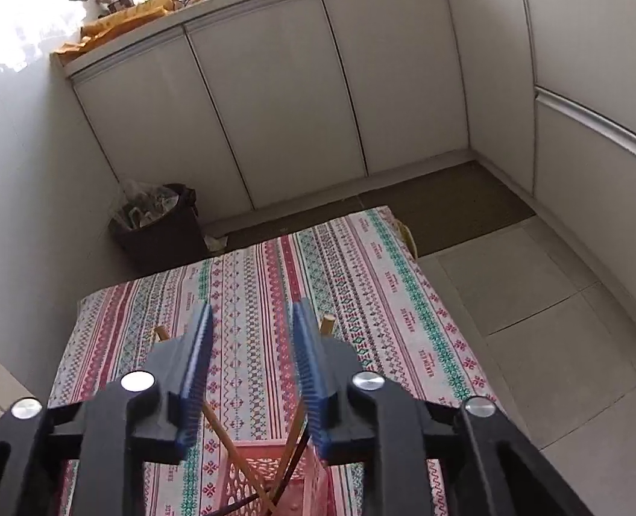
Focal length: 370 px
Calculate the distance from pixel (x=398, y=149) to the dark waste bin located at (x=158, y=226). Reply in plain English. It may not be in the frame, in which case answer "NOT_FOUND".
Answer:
801 millimetres
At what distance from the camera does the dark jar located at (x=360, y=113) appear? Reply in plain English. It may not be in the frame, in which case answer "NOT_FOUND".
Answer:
NOT_FOUND
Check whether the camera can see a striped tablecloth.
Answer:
Yep
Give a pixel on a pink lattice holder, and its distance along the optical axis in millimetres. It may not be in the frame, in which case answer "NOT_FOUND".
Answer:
(x=290, y=497), 315 millimetres
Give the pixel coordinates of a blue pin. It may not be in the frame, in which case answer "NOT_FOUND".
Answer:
NOT_FOUND
